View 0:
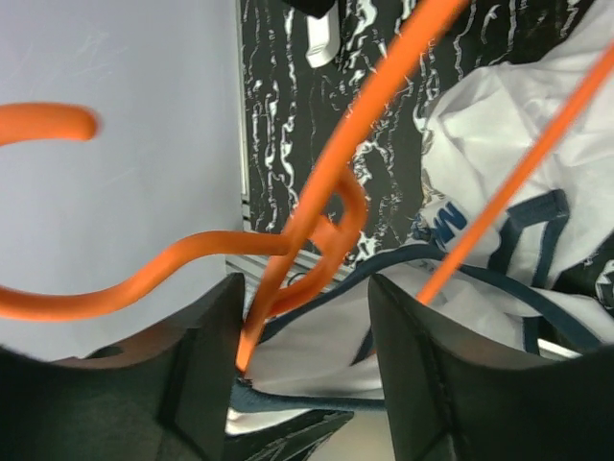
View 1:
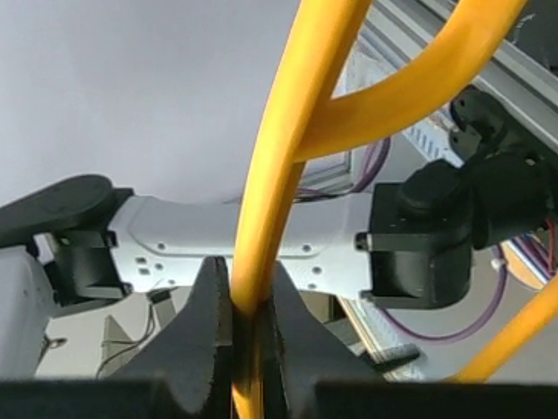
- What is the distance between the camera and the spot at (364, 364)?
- 3.2 inches
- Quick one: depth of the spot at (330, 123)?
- 3.6 inches
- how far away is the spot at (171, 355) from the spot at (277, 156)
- 1.3 inches
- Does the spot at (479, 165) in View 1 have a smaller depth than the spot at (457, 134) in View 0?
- No
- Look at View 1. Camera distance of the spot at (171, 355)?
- 3.3 inches
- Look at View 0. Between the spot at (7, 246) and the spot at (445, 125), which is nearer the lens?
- The spot at (445, 125)
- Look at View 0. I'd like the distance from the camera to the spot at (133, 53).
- 21.1 inches
